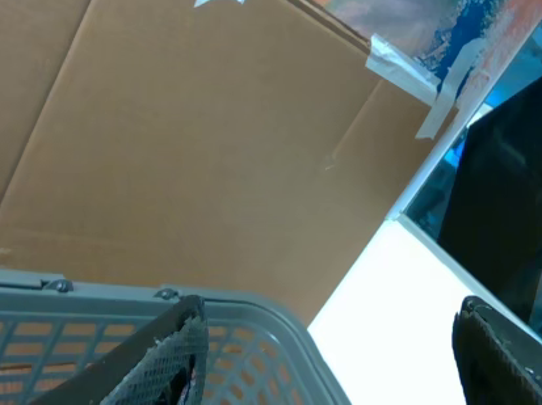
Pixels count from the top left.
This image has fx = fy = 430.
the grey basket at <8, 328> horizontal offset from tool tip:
26.7 cm left
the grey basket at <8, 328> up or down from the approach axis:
down
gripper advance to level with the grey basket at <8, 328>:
18.7 cm
